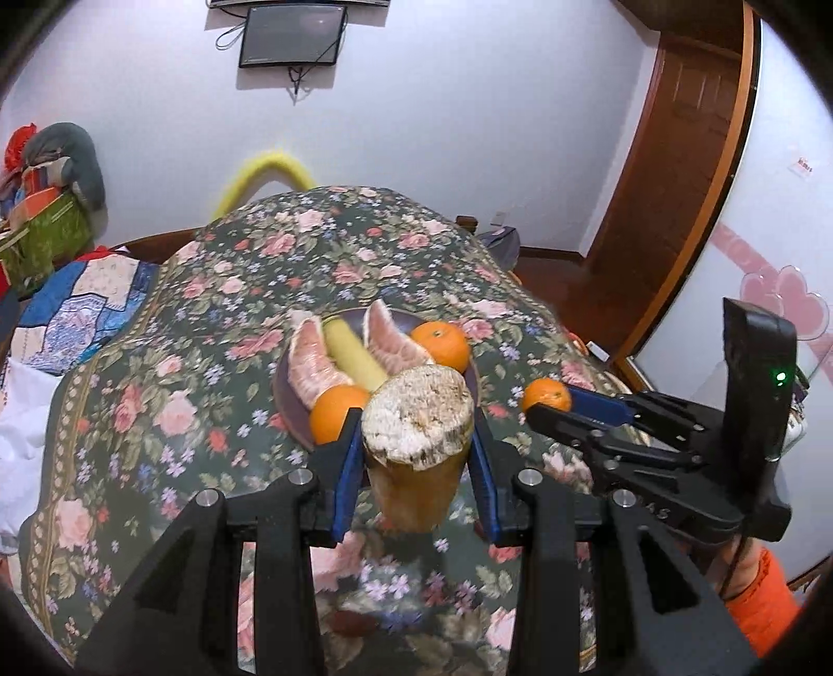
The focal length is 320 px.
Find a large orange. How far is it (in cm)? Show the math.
Pixel: (446, 343)
Opposite edges: (425, 323), (467, 365)
Apparent size = √((467 − 425)² + (365 − 323)²) = 59 px
Real size ≈ 5.8 cm
Depth = focal length × real size ÷ apparent size = 320 × 5.8 ÷ 59 = 31.5 cm
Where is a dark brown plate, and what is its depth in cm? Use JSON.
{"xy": [293, 412], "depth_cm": 25.5}
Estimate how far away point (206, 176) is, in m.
1.052
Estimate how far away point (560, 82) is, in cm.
122.2
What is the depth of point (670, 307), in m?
1.043
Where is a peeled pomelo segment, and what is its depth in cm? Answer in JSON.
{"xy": [391, 348], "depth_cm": 29.6}
